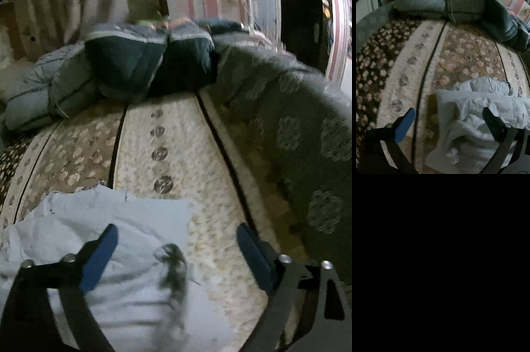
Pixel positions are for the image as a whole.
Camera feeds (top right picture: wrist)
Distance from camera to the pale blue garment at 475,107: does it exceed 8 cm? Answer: Yes
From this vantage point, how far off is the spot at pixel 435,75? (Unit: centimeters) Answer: 34 cm.
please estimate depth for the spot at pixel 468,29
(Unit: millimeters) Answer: Close to 516 mm.
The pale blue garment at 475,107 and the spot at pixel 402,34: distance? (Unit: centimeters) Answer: About 60 cm apart.
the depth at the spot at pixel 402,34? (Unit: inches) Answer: That's 17 in.
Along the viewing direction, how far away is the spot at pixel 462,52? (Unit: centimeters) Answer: The spot at pixel 462,52 sits about 40 cm away.
